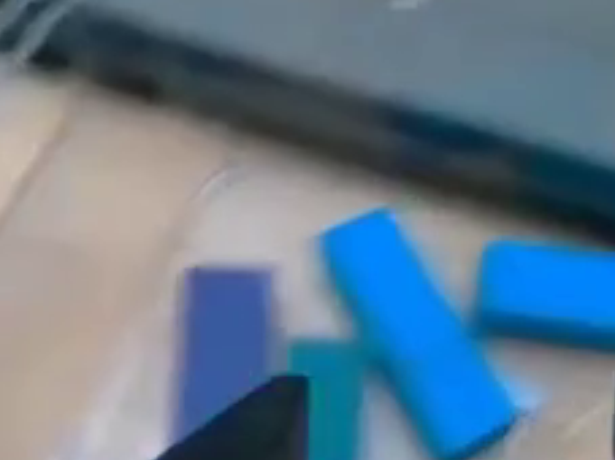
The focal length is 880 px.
In the real world, the longest dimension of the narrow blue block at [448, 388] is about 3.0 inches.
The width across the narrow blue block at [448, 388] works out to 1.0 inches.
From the lens, the narrow blue block at [448, 388] is about 9.4 inches away.
